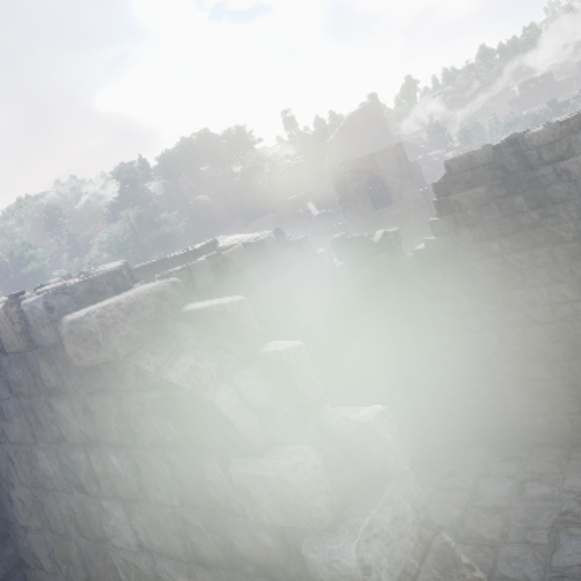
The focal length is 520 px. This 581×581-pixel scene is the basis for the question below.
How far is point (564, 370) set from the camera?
37.6 ft

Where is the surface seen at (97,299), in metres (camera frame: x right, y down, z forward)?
(-1.47, 0.04, 4.03)

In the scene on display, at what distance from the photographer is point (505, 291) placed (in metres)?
11.6

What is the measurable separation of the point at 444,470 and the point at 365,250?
5.38 metres

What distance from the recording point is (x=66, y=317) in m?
3.60

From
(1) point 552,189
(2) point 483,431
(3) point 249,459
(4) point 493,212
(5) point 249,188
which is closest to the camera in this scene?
(3) point 249,459

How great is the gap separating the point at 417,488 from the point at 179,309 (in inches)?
75.4

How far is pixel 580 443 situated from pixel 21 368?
1161 cm

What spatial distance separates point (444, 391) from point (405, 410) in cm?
113

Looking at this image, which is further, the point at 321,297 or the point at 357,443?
the point at 321,297

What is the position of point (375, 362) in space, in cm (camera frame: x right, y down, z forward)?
(196, 157, 1222)

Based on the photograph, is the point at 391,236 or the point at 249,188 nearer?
the point at 391,236

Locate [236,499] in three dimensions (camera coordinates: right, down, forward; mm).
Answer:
(-317, 1204, 3283)

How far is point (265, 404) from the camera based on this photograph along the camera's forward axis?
3219 millimetres

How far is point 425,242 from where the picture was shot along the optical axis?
1226cm

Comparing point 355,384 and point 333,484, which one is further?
point 355,384

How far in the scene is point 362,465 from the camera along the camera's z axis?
3209mm

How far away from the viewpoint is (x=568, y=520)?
9945 millimetres

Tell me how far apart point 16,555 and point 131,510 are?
93.9 inches

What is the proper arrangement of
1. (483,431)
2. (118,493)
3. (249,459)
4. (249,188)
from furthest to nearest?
(249,188) > (483,431) > (118,493) > (249,459)

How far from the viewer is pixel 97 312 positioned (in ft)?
11.1

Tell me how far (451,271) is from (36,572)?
381 inches

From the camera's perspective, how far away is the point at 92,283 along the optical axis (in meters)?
4.03
